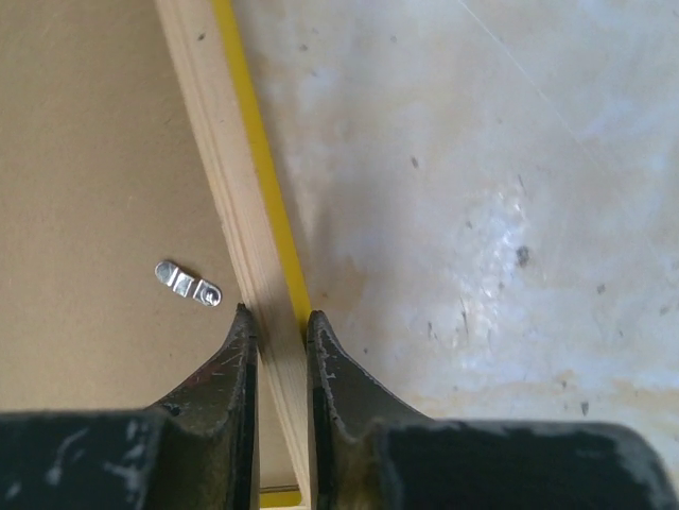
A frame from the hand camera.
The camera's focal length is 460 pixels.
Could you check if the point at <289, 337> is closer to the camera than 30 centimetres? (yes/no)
Yes.
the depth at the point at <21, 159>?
Roughly 14.9 centimetres from the viewpoint.
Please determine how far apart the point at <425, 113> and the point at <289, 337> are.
I get 8.0 centimetres.
